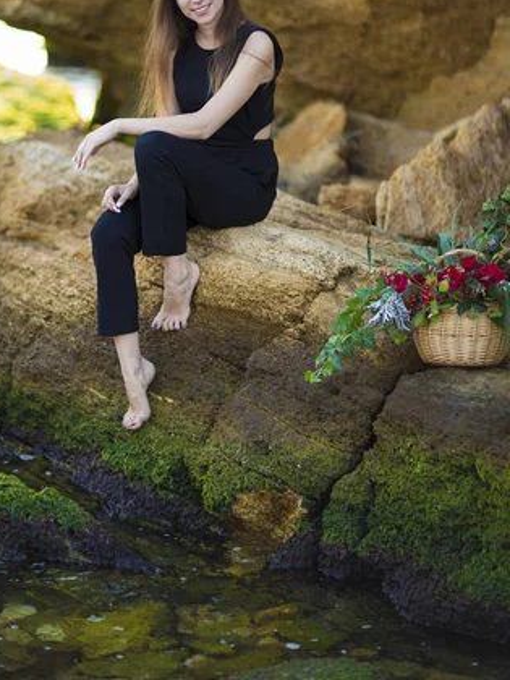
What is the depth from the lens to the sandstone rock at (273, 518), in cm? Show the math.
Edge pixels: (231, 512), (307, 512)
Physical span parallel to the image plane ≈ 27.8 cm
Span in the image = 307 - 231 = 76 px
Focal length ≈ 1350 px
Distance = focal length × physical span / span in the image = 1350 × 27.8 / 76 = 493.8 cm
